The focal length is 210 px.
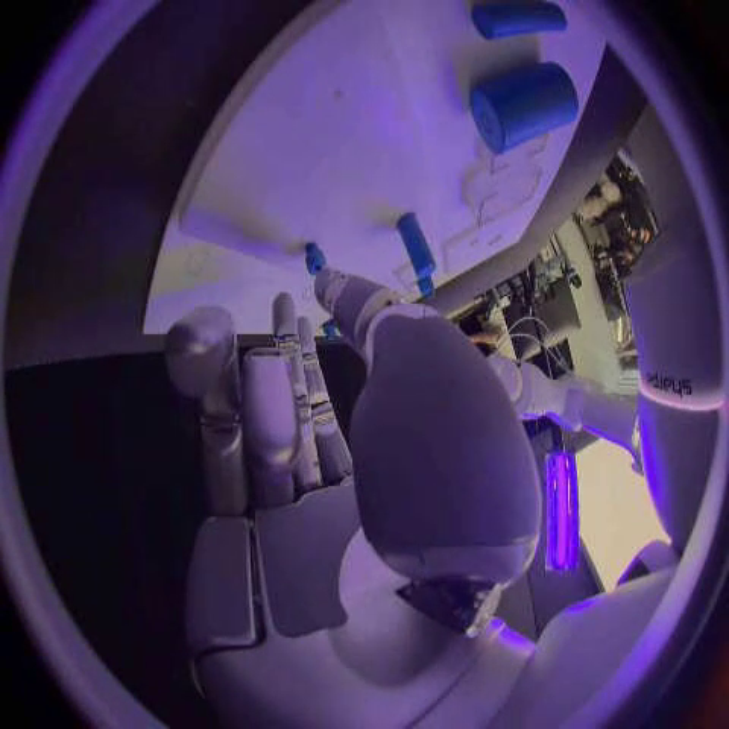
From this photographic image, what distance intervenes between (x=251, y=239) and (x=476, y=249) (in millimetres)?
288

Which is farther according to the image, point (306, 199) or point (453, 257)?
point (453, 257)

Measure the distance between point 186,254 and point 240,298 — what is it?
2.70 inches

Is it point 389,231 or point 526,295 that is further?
point 526,295

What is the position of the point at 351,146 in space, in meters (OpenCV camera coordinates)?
(-0.004, -0.087, 0.080)

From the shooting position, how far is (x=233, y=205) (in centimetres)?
8.1

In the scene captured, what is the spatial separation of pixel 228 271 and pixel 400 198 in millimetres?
130

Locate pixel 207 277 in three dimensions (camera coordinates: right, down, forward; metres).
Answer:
(-0.109, -0.050, 0.118)

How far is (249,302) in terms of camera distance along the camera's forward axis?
0.17 m

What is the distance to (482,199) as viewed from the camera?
0.424ft

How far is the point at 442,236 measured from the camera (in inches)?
7.60

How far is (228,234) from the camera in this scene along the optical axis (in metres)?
0.09

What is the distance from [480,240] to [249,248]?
0.27 meters

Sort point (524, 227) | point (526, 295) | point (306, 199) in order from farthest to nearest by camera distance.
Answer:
point (526, 295) > point (524, 227) > point (306, 199)

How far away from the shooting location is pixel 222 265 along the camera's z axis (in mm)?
117

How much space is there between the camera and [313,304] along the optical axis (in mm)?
226

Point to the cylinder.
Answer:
(523, 102)

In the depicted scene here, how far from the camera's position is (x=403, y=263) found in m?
0.22
